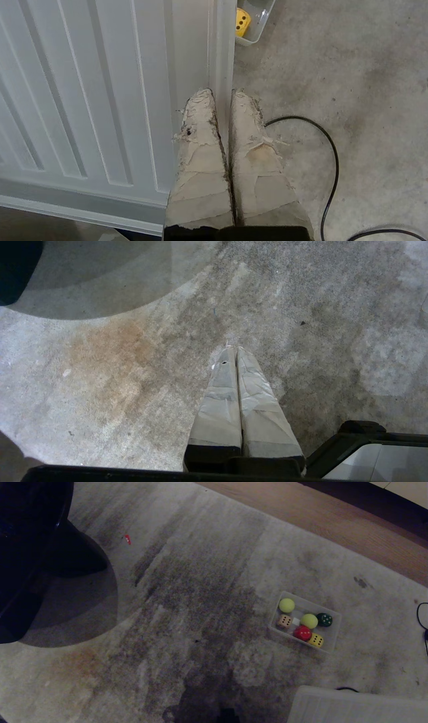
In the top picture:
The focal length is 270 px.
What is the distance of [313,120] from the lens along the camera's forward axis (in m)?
0.588

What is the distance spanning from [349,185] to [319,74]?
0.244m

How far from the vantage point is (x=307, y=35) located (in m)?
0.583

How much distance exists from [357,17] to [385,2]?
0.219 feet

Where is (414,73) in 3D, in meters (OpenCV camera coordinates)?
(0.422, -0.100, 0.586)

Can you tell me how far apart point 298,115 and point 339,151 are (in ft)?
0.382

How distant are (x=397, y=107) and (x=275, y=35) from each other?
30.0 cm

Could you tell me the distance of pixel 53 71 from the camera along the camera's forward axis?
0.155m

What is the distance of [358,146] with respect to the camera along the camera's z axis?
0.590m

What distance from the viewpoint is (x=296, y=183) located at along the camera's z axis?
0.593m

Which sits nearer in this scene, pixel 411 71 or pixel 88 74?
pixel 88 74

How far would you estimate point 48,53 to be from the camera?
0.488ft

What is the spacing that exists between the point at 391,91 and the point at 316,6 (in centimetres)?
24.1

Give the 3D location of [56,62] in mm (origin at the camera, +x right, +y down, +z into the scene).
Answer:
(-93, -34, 152)

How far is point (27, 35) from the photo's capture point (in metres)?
0.144

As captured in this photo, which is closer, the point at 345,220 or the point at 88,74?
the point at 88,74

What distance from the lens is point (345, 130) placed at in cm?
58.8

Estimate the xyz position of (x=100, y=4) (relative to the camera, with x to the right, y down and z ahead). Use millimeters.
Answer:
(-58, -59, 131)

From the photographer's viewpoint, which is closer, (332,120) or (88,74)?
(88,74)

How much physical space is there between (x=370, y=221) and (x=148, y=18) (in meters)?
0.648

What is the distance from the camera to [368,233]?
0.593 m
